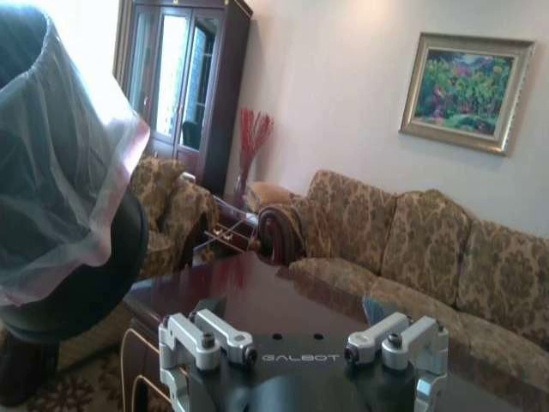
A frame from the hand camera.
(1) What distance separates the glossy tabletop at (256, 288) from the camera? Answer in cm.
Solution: approximately 117.3 centimeters
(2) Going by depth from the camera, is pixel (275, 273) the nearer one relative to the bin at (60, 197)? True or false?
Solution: false
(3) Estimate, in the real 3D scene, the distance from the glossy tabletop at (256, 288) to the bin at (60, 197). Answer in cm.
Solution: approximately 95.4 centimeters
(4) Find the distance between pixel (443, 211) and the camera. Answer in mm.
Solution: approximately 2086 millimeters
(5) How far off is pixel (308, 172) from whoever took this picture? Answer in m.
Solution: approximately 2.841 meters
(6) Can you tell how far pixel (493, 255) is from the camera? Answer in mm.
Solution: approximately 1894 millimeters
